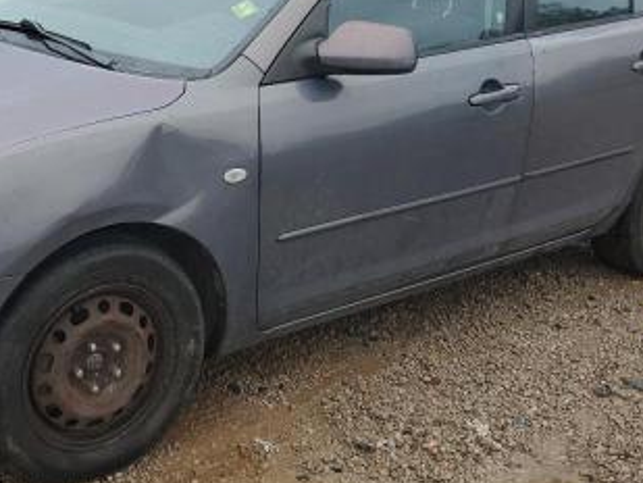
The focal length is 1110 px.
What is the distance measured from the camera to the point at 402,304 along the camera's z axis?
179 inches

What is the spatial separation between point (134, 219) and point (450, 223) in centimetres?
134

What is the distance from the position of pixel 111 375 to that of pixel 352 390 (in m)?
1.04

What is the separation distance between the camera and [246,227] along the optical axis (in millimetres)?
3213

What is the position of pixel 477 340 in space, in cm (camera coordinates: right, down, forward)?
(58, 37, 432)

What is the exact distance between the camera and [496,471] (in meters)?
3.48

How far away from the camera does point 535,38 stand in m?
4.09

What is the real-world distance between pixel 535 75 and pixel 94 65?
1.64 meters

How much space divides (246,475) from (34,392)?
2.34ft

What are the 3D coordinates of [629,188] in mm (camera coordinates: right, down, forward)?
(1245, -221, 4709)

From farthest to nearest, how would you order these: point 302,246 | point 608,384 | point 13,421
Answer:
point 608,384 > point 302,246 > point 13,421

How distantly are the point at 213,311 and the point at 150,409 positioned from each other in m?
0.34

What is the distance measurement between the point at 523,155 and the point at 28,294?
2.00 m

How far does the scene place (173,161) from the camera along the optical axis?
9.83ft

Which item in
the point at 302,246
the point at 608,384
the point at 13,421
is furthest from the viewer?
the point at 608,384

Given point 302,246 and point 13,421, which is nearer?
point 13,421

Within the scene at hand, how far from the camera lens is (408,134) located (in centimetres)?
359

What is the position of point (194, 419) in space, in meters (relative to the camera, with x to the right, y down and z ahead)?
(-0.40, 0.56, 3.54)

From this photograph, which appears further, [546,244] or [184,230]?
[546,244]

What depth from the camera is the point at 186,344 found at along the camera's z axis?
10.5 ft

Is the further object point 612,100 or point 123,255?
point 612,100

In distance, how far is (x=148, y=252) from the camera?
2.99 meters

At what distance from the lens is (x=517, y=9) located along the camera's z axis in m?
4.06
